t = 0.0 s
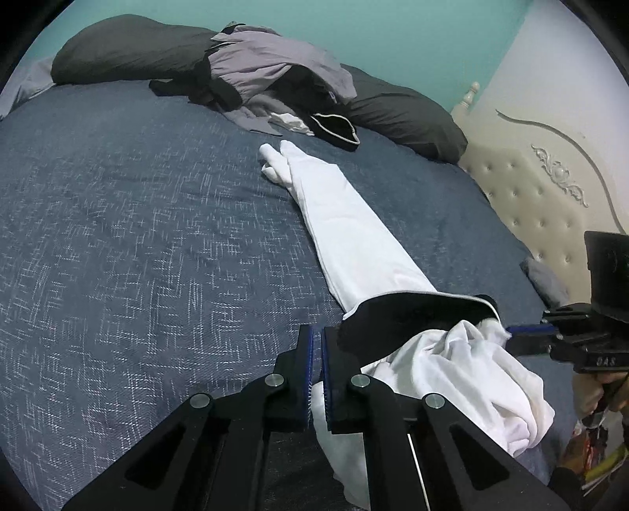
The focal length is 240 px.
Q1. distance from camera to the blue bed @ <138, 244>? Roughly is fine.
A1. Around 0.16 metres.

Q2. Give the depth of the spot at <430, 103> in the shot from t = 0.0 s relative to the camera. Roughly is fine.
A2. Maybe 0.88 metres.

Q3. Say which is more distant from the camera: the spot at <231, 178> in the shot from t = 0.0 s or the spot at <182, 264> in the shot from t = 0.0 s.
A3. The spot at <231, 178> in the shot from t = 0.0 s sits farther back.

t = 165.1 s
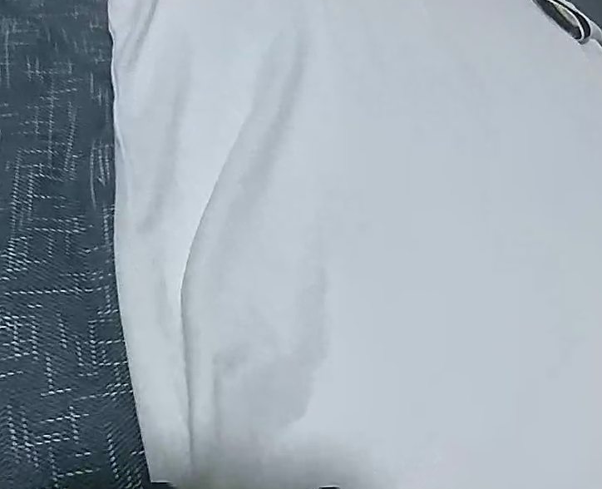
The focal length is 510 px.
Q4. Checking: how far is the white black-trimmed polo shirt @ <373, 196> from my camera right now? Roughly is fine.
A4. It's 0.20 metres away.

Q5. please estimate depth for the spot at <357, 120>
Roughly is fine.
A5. Roughly 0.22 metres.

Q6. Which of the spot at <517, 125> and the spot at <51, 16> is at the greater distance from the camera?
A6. The spot at <517, 125> lies farther out.

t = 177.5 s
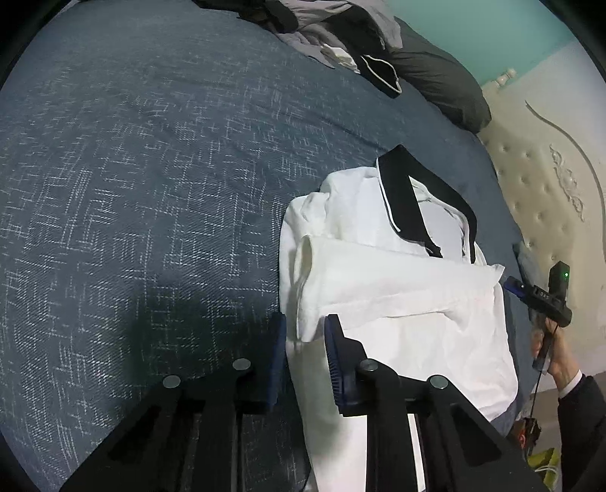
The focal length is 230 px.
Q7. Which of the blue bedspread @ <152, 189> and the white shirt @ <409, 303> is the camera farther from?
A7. That would be the white shirt.

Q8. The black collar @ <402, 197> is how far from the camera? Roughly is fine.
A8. Estimated at 0.22 metres.

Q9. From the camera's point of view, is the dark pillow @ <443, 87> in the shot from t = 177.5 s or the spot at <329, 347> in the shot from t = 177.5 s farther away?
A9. The dark pillow @ <443, 87> in the shot from t = 177.5 s, it's more distant.

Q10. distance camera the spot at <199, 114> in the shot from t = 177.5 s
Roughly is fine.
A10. It's about 0.15 metres away.

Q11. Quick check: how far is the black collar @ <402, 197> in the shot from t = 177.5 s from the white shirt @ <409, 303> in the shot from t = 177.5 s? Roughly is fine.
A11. The distance is about 0.11 metres.

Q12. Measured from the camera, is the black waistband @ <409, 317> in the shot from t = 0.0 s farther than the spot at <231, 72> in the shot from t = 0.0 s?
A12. No

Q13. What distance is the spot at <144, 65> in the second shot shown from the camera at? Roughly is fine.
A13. I'd estimate 0.20 metres.

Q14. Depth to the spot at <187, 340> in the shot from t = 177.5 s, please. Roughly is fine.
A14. It's roughly 0.10 metres from the lens.

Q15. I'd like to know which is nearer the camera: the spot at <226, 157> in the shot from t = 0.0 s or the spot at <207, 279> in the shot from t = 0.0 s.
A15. the spot at <207, 279> in the shot from t = 0.0 s

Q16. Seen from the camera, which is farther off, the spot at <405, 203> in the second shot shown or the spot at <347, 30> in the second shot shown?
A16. My answer is the spot at <347, 30> in the second shot shown.

